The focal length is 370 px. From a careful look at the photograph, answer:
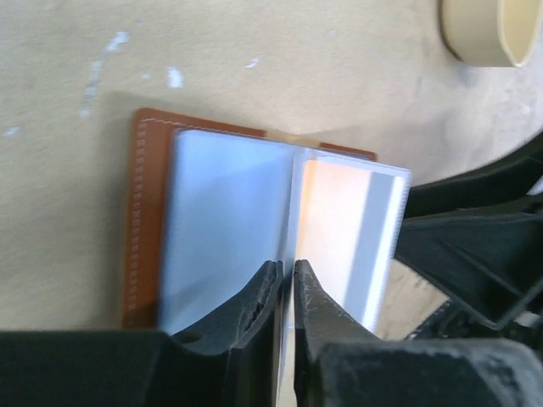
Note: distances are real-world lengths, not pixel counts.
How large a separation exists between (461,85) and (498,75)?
98mm

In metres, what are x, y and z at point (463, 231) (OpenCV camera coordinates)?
(0.098, 0.014, 0.176)

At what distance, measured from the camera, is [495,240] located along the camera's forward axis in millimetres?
172

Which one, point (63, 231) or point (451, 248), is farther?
point (451, 248)

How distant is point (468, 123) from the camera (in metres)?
0.333

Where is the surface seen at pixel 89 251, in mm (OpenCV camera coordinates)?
(-62, 16, 131)

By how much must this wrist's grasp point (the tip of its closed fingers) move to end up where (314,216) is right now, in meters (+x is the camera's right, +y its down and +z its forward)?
(0.015, -0.020, 0.035)

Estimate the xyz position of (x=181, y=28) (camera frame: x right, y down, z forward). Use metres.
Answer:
(-0.032, -0.063, 0.135)

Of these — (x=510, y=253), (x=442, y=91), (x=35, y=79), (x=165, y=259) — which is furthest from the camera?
(x=442, y=91)

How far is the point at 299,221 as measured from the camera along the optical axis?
0.587ft

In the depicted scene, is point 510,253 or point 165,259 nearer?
point 165,259

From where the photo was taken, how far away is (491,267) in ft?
0.577

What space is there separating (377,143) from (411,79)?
57 millimetres

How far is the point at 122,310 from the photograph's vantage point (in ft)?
0.462

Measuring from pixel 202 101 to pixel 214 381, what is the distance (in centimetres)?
11.9

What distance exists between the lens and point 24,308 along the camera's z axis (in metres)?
0.122

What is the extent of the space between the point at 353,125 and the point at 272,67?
0.069 metres

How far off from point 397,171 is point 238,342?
139 millimetres

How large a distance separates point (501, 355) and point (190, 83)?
5.34 inches

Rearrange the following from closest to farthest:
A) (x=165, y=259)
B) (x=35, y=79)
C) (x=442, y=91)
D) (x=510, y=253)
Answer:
(x=35, y=79), (x=165, y=259), (x=510, y=253), (x=442, y=91)

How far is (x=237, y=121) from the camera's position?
0.522 feet

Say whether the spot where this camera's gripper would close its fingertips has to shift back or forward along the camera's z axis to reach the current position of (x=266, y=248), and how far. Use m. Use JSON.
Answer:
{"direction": "forward", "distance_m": 0.027}

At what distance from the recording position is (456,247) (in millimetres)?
180

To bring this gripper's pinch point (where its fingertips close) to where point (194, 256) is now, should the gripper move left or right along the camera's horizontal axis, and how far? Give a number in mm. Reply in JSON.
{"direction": "left", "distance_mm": 38}

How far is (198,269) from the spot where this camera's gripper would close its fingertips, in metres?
0.037

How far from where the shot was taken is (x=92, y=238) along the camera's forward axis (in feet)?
0.428
